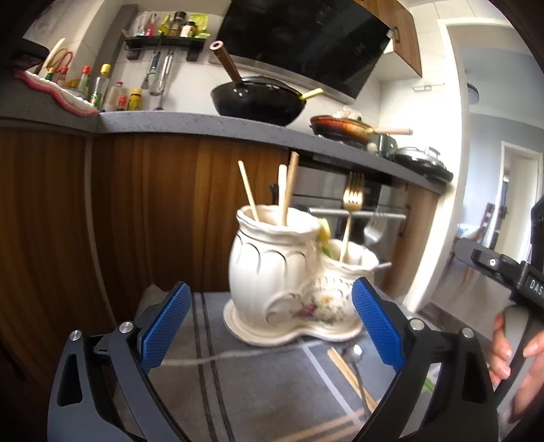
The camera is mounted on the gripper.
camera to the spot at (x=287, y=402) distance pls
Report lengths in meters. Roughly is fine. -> The spot at (x=287, y=402) sits about 0.15 m away.
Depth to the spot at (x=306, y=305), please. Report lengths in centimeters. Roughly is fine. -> 20 cm, roughly.
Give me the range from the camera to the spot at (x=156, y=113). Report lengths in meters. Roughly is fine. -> 0.32 m from the camera.
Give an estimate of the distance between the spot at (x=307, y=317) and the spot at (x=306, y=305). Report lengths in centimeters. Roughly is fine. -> 2 cm
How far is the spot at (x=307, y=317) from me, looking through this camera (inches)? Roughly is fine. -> Depth: 8 in.
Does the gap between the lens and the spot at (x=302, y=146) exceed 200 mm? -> yes
